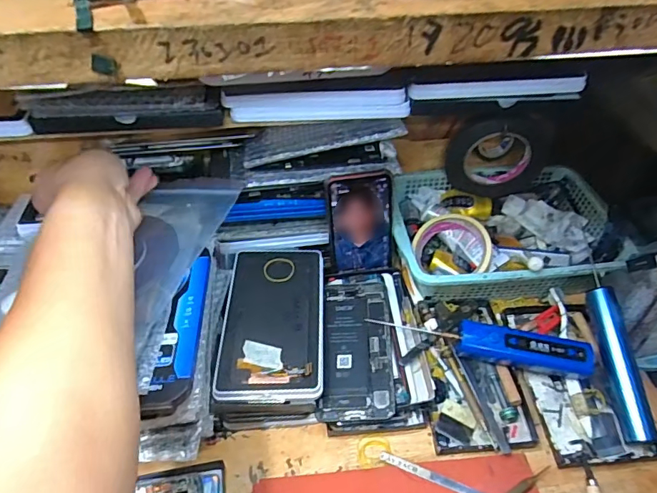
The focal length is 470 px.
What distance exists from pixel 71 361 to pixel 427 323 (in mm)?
367

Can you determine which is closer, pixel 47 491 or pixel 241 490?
pixel 47 491

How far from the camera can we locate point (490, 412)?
46.0 centimetres

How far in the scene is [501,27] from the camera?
6.67 inches

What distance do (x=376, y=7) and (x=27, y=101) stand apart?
15.78 inches

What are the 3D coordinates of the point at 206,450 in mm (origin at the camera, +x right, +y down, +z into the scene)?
(-114, 192, 449)

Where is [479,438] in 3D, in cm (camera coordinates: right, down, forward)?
(14.4, 18.4, 44.4)

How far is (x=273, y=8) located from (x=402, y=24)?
45 mm

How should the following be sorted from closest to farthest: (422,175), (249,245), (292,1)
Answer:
(292,1), (249,245), (422,175)

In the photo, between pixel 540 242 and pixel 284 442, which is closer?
pixel 284 442

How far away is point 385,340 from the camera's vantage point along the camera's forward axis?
0.49 metres

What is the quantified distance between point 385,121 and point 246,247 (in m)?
0.21

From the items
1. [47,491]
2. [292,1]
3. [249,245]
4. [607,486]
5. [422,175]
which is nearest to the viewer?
[292,1]

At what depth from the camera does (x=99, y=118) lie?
456mm

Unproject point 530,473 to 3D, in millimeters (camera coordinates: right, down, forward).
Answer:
(187, 209, 427)

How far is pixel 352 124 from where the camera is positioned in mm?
500

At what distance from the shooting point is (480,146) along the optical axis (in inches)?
23.28

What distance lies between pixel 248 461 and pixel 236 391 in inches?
2.73

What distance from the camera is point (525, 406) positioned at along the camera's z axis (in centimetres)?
46.2

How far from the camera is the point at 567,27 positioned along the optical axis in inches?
6.79

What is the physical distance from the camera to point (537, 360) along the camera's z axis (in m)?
0.47

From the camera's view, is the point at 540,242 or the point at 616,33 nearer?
the point at 616,33

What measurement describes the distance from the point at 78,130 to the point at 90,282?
9.06 inches
